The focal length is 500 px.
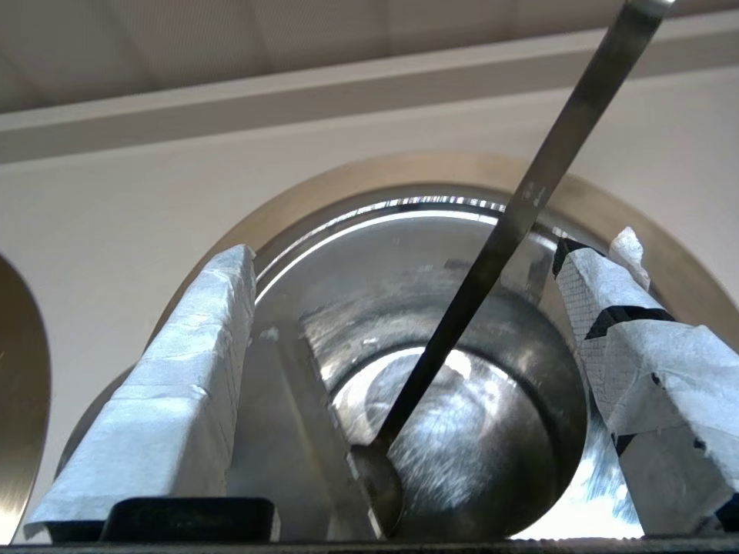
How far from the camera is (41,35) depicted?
28.1 cm

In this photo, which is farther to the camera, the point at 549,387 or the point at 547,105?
the point at 547,105

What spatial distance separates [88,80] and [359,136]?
175 millimetres

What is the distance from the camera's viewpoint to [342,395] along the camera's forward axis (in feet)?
0.789

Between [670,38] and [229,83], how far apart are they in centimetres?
26.6

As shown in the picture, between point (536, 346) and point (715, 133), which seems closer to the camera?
point (536, 346)

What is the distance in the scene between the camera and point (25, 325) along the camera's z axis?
0.275 meters

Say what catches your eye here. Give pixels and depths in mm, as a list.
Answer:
- ladle bowl [377,481]: 214 mm

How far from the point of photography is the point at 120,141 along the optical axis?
0.323m

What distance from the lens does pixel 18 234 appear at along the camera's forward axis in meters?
0.305

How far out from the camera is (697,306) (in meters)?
0.236

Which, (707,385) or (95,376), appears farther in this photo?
(95,376)

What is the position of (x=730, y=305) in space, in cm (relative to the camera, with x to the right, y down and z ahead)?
(17.4, 1.3, 23.6)

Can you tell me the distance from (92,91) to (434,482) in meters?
0.313

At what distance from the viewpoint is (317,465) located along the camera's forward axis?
22.0 cm

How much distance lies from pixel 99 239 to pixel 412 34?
227 millimetres

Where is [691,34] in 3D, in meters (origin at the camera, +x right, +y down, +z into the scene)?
(0.189, -0.143, 0.288)

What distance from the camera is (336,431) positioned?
0.228m
